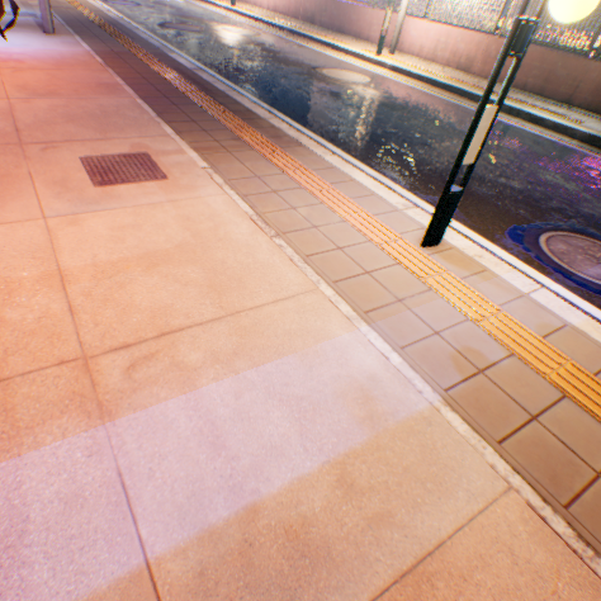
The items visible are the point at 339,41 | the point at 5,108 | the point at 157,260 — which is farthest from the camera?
the point at 339,41

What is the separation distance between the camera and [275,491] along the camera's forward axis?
5.73 feet

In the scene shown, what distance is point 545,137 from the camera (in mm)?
8159

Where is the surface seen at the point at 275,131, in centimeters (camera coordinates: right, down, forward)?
(-34, -227, 526)

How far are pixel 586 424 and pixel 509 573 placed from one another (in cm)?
106

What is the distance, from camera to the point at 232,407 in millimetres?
2004

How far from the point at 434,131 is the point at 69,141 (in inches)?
235

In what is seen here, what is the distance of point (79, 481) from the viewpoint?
1.62m

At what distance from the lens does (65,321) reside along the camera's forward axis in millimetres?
2209

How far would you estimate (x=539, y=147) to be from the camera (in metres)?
7.49

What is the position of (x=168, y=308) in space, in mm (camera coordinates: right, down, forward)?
(-811, 43, 2429)

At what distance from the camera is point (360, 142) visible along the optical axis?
241 inches

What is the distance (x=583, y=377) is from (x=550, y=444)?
68 cm

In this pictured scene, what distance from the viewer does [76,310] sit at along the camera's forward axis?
7.51 ft

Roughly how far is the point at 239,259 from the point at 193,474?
5.23 ft

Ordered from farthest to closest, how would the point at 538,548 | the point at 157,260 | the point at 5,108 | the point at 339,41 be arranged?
the point at 339,41 → the point at 5,108 → the point at 157,260 → the point at 538,548

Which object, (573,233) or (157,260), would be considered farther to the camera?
(573,233)

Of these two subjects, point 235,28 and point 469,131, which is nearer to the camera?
point 469,131

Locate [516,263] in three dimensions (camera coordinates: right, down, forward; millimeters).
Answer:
(2072, -378, 4037)

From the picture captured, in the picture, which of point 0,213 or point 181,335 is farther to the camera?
point 0,213

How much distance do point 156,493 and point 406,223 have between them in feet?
10.1

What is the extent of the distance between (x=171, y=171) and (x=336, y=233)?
1.76 metres

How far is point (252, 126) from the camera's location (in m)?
5.28
